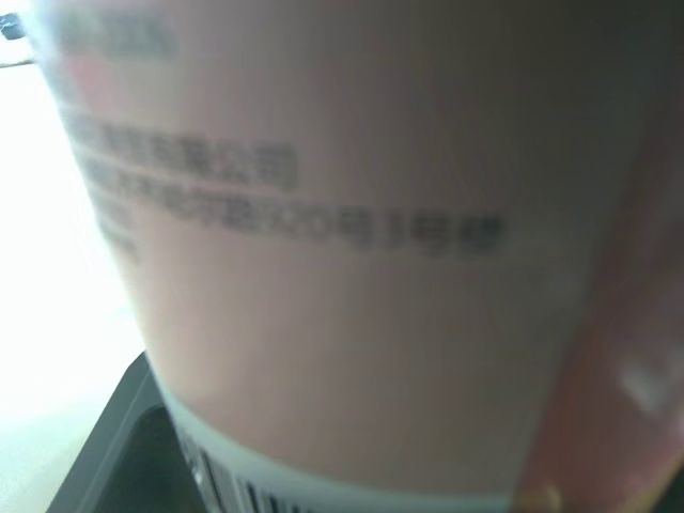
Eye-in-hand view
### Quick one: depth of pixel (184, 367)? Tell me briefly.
Estimated at 0.086 meters.

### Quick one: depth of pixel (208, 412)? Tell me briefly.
Estimated at 0.085 meters.

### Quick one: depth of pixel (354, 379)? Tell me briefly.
Estimated at 0.074 meters.

